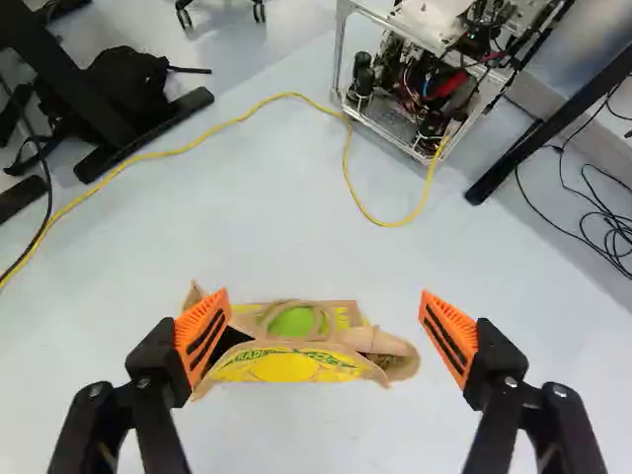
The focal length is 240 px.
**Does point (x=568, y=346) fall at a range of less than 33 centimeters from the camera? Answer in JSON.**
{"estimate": false}

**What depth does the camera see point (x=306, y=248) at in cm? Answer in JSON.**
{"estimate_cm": 81.9}

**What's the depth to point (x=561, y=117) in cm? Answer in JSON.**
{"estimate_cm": 69.8}

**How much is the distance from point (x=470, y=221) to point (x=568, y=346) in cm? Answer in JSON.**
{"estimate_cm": 51.0}

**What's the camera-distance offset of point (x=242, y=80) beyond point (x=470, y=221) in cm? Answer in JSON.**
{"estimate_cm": 17.5}

